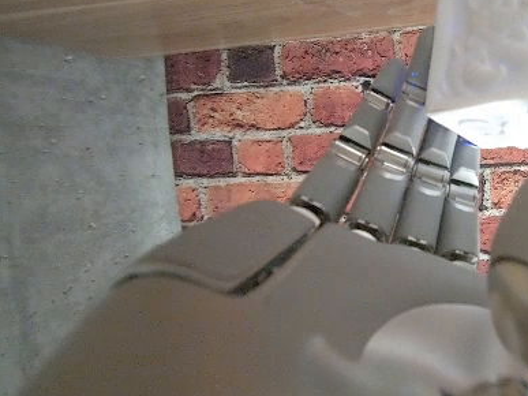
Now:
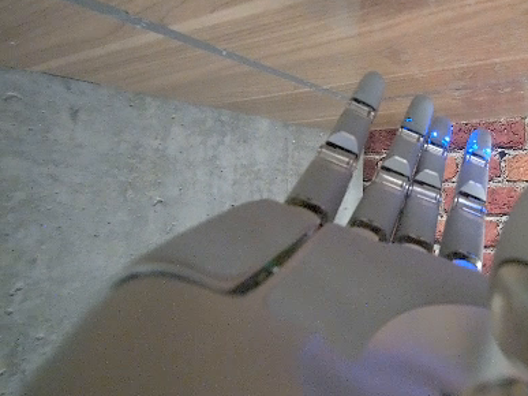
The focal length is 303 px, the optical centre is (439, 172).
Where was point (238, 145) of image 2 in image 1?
out of view
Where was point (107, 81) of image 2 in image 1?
out of view
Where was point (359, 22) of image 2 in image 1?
out of view
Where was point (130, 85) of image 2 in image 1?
out of view
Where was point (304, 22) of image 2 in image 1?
out of view
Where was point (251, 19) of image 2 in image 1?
out of view
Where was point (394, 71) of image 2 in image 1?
out of view
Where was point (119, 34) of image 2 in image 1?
out of view
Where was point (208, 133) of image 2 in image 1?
out of view
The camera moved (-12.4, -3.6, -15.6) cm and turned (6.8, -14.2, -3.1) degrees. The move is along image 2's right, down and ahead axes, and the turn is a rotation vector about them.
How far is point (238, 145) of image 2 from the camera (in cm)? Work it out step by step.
Same point in image 1: out of view, so can't triangulate
Depth ≈ 53.5 cm
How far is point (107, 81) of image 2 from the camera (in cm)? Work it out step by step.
Same point in image 1: out of view, so can't triangulate
Depth ≈ 35.3 cm
